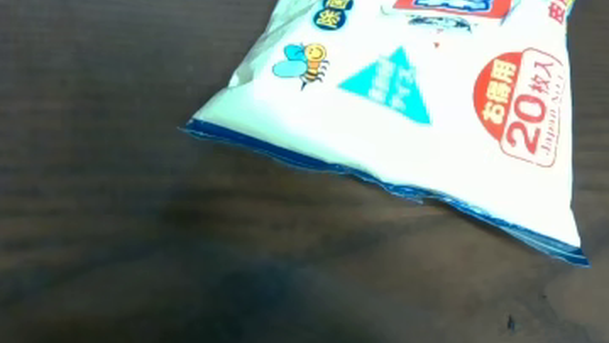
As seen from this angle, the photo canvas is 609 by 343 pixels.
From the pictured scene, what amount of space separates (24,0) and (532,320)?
0.693 feet

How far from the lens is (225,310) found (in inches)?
6.70

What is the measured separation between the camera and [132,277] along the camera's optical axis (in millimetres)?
170

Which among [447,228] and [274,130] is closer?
[274,130]

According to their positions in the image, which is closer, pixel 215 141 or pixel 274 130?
pixel 274 130

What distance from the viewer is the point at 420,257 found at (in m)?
0.19

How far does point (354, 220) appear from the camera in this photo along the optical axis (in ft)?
0.63

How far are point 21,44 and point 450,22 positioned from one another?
0.482ft

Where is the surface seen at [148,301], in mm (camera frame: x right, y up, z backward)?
(-45, -39, -168)

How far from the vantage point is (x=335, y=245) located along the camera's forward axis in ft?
0.61

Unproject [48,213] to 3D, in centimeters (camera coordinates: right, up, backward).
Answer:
(-7.6, -1.3, -17.5)

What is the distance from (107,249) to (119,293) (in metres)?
0.01

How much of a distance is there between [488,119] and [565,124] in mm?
30

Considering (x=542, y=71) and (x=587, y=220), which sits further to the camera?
(x=587, y=220)

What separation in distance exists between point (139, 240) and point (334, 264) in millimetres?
61

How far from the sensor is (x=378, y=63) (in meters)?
0.18

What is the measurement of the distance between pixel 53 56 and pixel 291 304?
0.12 m

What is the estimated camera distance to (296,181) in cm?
19.4

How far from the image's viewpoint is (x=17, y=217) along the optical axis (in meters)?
0.17

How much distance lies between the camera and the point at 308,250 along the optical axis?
18.3cm

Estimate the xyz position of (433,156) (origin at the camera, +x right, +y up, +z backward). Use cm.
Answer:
(4.3, 0.5, -17.8)
